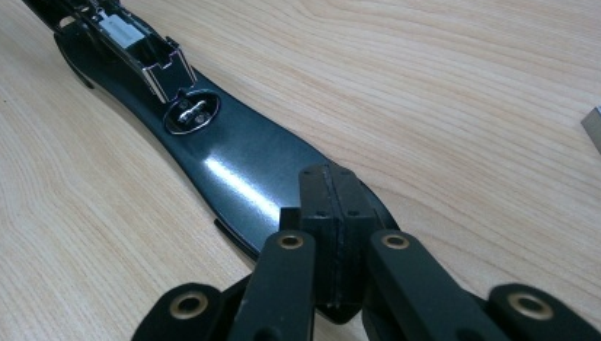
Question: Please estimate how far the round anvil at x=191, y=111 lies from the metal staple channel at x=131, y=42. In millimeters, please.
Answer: Around 36 millimeters.

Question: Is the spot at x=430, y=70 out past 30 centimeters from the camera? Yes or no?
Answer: no

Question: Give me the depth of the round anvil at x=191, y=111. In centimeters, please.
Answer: It's 14.3 centimeters away.

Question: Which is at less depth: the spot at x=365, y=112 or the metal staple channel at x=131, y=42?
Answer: The metal staple channel at x=131, y=42 is closer.

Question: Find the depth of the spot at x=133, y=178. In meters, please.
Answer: That's 0.148 meters.

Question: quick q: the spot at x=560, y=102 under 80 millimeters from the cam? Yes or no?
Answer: no

